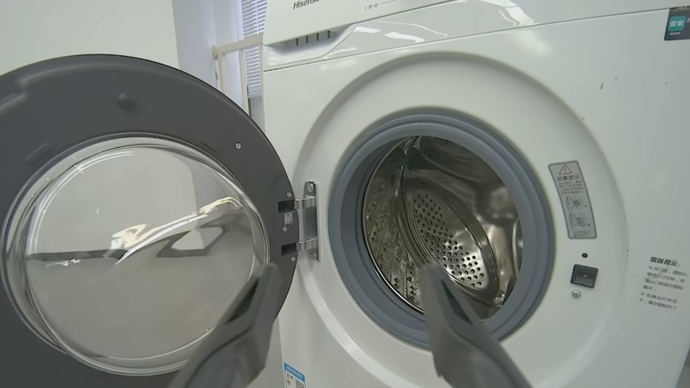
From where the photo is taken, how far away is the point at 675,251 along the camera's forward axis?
31.0 centimetres

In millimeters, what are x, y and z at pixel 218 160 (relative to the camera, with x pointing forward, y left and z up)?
(502, 175, 46)

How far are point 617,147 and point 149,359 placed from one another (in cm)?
59.3

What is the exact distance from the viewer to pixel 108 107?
0.41 m

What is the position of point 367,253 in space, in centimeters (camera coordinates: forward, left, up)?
(65.6, -4.0, -11.1)

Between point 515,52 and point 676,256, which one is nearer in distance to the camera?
point 676,256

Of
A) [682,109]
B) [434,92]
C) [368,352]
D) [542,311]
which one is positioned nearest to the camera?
[682,109]

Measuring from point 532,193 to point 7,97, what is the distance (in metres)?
0.56

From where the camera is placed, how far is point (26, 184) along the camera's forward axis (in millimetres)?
369

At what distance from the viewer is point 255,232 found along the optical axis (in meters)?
0.53

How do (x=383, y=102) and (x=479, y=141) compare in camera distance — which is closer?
(x=479, y=141)

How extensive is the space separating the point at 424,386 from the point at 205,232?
0.40 meters

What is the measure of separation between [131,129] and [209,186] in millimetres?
109

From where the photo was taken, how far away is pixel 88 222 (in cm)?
39.4

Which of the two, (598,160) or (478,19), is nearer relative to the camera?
(598,160)

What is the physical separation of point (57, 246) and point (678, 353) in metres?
0.64

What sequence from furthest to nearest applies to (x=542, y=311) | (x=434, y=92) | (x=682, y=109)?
(x=434, y=92)
(x=542, y=311)
(x=682, y=109)

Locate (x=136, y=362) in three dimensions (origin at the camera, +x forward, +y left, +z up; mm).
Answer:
(447, 282, -226)

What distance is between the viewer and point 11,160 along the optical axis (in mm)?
360

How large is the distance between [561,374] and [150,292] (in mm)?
513

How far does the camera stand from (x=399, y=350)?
0.55 meters

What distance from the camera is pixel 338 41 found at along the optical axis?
0.54 m

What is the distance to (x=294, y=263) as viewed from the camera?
60.5cm
